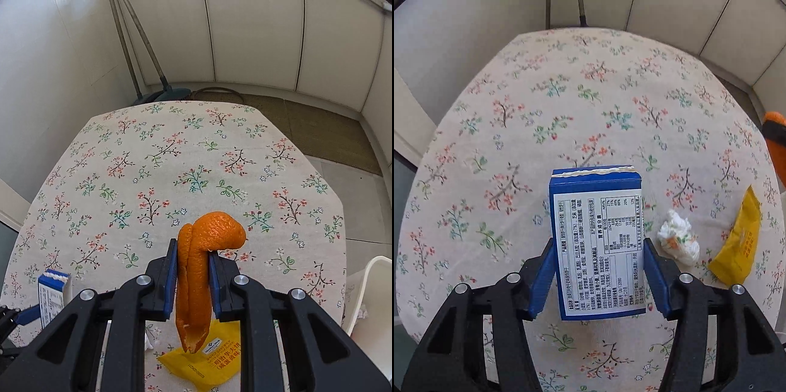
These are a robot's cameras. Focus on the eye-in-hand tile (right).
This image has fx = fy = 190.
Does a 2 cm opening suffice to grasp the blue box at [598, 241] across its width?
No
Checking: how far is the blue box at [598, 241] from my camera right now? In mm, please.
The camera is 107 mm from the blue box at [598, 241].
